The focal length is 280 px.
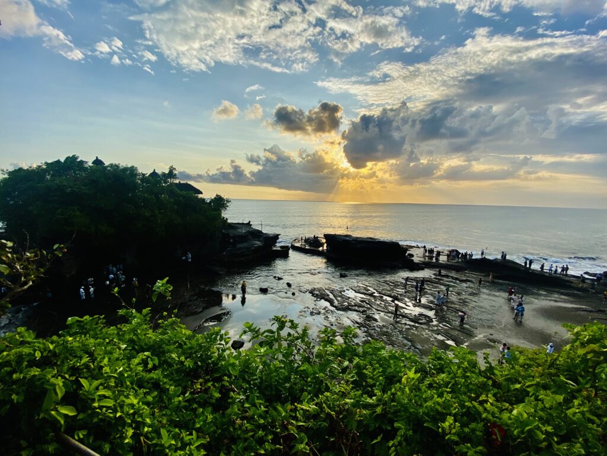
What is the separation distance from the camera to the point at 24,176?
90.7ft

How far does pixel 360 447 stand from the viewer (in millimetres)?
3883

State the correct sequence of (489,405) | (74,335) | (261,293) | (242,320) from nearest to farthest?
(489,405) < (74,335) < (242,320) < (261,293)

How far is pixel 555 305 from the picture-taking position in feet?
96.5

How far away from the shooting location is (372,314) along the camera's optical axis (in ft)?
79.8

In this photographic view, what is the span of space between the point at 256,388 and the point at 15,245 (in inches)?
179

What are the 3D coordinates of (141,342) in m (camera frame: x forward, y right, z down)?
(5.03, -2.88, 2.04)

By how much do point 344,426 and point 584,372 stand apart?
3.63 m

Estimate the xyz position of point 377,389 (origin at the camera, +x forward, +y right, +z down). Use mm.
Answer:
(4215, 1113, 2416)

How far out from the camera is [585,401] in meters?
3.54

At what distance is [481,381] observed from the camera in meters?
4.43

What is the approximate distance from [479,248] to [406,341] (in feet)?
196

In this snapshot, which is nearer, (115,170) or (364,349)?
(364,349)

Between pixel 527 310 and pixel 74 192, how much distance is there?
44840 mm

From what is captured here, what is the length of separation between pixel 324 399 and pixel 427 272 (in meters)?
41.6

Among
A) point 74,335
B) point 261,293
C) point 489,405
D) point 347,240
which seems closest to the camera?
point 489,405

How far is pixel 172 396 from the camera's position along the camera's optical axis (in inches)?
159

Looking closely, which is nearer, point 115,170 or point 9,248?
point 9,248

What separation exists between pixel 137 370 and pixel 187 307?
867 inches

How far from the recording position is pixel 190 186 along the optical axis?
46.2 meters

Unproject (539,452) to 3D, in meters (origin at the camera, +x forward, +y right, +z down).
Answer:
(3.10, 2.60, 2.47)

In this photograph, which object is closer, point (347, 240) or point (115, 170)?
point (115, 170)

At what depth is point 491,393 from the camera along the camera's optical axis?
4.18 meters
